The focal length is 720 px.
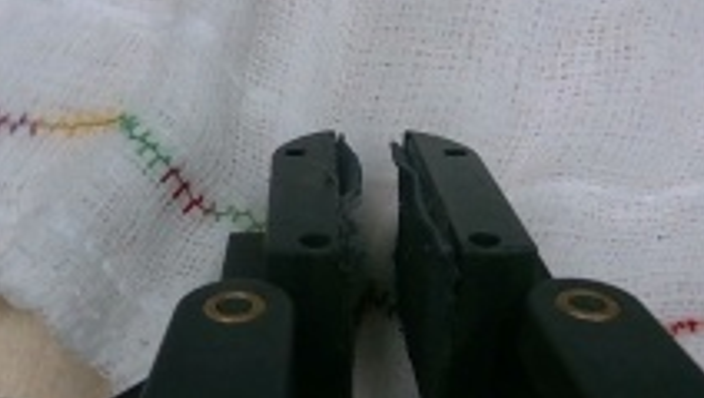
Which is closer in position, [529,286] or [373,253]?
[529,286]

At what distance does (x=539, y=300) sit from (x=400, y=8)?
0.208ft

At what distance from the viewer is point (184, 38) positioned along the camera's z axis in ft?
0.378

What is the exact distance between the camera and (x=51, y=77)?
11.4 cm

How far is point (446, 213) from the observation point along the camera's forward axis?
8.4cm

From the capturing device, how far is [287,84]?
11.4 centimetres

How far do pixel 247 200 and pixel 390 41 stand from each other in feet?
0.118

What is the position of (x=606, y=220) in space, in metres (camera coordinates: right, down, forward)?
(0.036, 0.003, 0.104)

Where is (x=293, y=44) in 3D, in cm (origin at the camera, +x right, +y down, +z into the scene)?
(-1.0, -2.5, 11.8)

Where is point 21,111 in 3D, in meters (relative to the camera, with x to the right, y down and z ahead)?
(-0.052, -0.014, 0.111)

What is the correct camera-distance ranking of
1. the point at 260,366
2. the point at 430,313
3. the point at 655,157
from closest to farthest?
the point at 260,366
the point at 430,313
the point at 655,157

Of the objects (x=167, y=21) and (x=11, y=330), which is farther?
(x=167, y=21)

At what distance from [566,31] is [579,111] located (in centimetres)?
1.6

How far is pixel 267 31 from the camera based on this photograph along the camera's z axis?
119 millimetres

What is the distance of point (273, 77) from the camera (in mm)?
115

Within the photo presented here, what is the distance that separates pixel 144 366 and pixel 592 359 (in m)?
0.058

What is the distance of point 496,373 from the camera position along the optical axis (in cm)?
8.0

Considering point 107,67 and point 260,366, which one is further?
point 107,67

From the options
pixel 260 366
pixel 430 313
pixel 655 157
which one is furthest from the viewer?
pixel 655 157

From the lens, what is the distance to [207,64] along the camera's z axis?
0.113 metres

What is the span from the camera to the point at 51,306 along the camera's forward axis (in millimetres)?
97

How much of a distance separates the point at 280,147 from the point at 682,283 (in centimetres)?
5.8

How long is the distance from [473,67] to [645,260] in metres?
0.039
